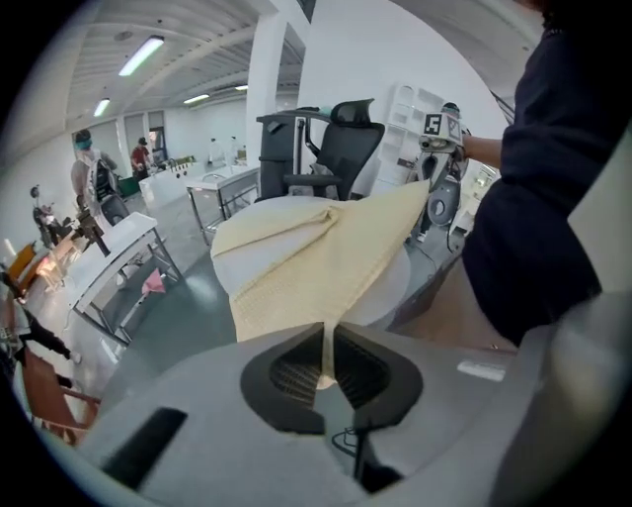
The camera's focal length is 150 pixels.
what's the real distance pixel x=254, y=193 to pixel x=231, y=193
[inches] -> 20.4 in
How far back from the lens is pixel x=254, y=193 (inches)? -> 69.4 in
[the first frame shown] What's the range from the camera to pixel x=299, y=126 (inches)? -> 36.0 in
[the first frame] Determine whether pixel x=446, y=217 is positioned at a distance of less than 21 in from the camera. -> No
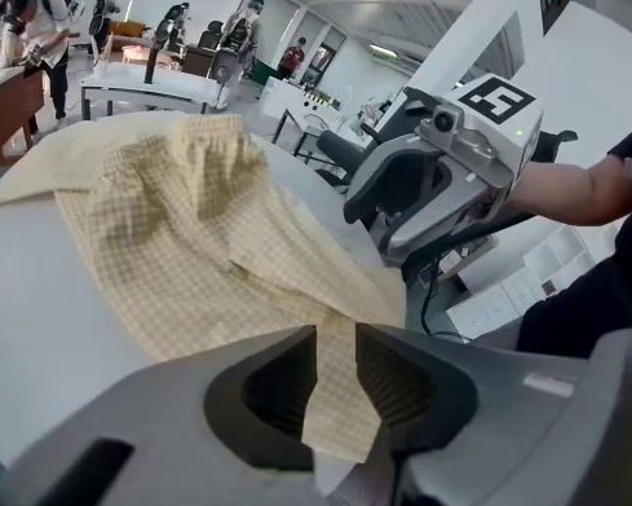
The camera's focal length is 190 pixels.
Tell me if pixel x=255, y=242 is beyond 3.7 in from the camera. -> Yes
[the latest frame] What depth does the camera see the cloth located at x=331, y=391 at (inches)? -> 5.7 in
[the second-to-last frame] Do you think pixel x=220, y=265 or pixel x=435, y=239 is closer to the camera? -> Pixel x=220, y=265
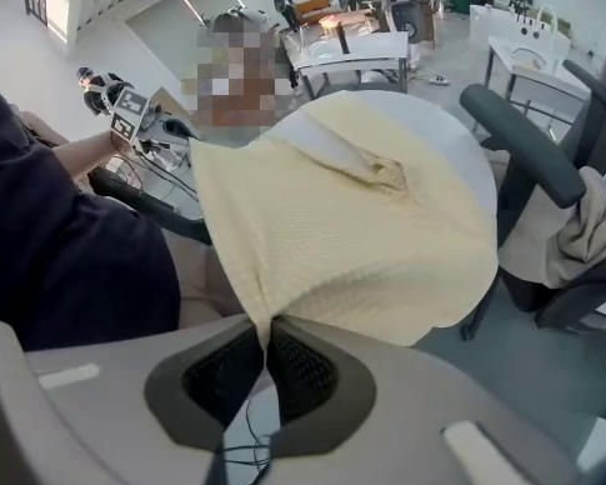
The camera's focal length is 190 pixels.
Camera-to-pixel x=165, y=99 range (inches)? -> 94.8 in
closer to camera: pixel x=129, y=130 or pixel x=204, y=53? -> Pixel x=129, y=130
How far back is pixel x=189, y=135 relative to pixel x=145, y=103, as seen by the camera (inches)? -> 3.7 in
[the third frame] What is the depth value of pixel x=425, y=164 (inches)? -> 10.3 in
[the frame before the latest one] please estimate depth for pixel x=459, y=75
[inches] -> 36.0 in
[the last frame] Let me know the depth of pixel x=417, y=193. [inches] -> 9.9 in
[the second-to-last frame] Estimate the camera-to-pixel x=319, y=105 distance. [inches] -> 125.1 in
